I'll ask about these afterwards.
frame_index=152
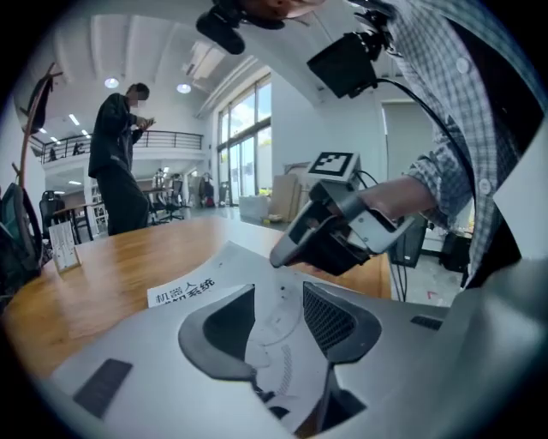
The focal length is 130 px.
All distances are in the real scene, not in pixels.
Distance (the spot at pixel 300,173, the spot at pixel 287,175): 0.3m
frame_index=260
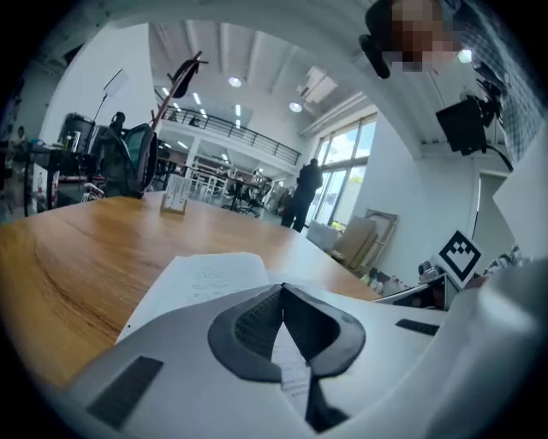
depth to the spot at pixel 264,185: 3.3m
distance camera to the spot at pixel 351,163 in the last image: 3.4m
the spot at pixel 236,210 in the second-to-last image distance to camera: 3.9m
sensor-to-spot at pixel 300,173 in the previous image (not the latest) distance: 2.6m
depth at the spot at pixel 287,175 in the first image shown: 2.7m
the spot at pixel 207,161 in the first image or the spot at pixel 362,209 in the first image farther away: the spot at pixel 207,161 in the first image
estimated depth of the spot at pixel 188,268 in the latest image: 0.2m
